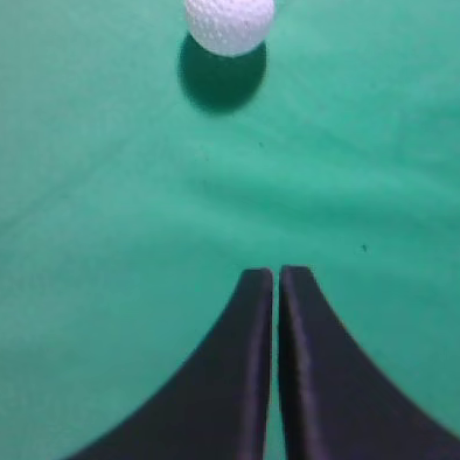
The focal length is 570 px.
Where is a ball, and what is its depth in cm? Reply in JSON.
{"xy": [229, 4], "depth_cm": 23.3}
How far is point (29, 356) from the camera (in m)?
0.230
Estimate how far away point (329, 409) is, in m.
0.070
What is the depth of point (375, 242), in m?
0.251
